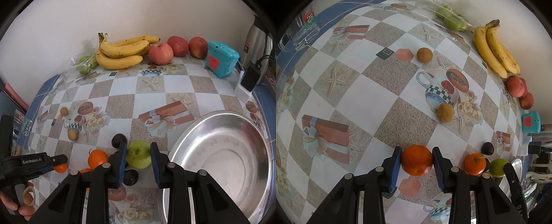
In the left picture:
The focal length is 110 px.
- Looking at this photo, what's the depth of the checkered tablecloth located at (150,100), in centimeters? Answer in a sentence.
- Seen from the camera, the checkered tablecloth located at (150,100) lies at a depth of 21.5 cm.
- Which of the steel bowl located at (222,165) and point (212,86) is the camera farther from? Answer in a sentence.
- As for the steel bowl located at (222,165) and point (212,86), the farther away is point (212,86).
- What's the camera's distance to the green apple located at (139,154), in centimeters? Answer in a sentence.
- Measured from the camera, the green apple located at (139,154) is 11.7 cm away.
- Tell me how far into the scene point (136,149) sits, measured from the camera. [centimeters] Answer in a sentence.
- Point (136,149) lies at roughly 11.9 cm from the camera.
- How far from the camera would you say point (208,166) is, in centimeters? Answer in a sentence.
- Point (208,166) appears at a camera distance of 12.9 cm.
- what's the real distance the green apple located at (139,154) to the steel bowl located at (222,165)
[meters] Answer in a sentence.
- A string stretched from the green apple located at (139,154) to the steel bowl located at (222,165) would measure 0.147 m.
